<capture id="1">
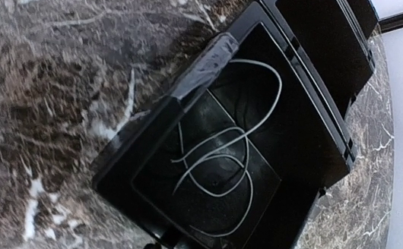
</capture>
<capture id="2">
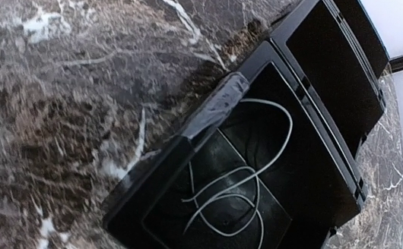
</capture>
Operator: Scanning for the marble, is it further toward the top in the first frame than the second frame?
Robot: Yes.
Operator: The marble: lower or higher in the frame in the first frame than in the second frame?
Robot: Higher.
